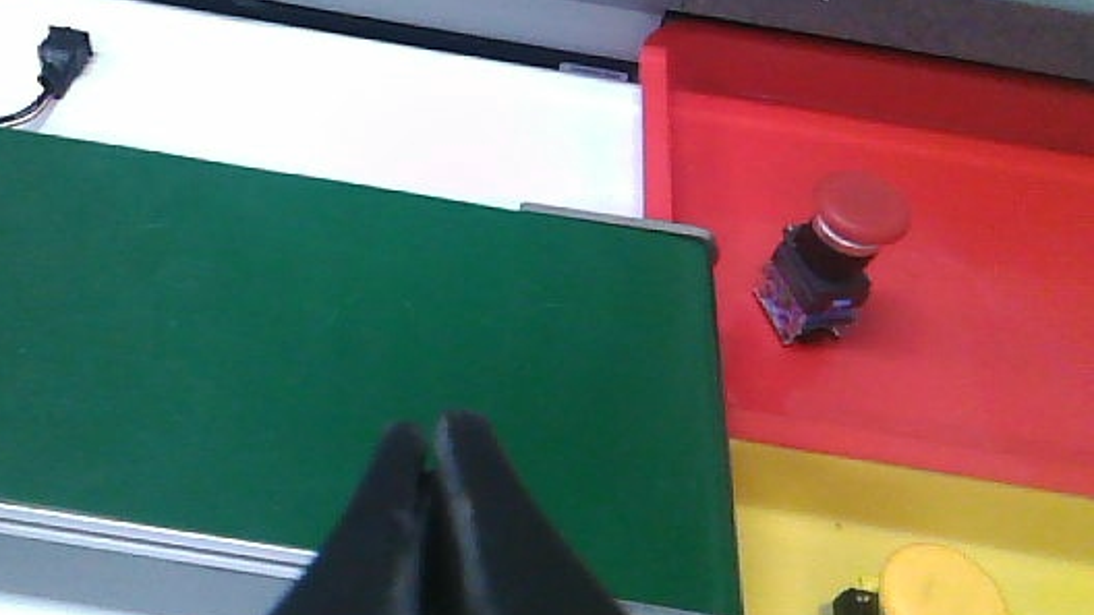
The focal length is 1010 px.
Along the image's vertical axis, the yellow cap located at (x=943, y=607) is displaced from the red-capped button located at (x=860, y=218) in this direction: down.
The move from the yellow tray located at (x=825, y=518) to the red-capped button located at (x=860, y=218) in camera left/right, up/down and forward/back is 1.6cm to the right, 11.3cm up and 0.7cm forward.
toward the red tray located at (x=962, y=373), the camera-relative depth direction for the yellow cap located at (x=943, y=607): farther
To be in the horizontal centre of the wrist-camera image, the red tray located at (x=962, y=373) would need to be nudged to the left.
